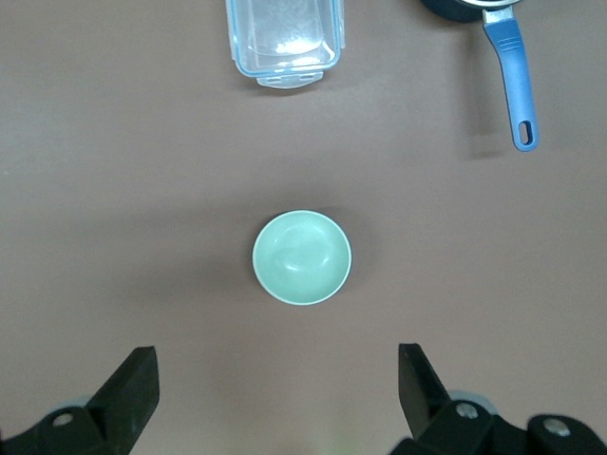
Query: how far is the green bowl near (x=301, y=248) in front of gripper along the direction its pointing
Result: 0.430 meters
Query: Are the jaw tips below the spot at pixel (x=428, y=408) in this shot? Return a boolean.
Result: false
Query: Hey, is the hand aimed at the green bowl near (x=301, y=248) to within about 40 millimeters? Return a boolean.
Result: false
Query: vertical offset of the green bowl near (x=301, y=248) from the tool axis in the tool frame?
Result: 0.056 meters down
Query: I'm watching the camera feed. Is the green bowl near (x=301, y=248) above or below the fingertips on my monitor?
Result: above
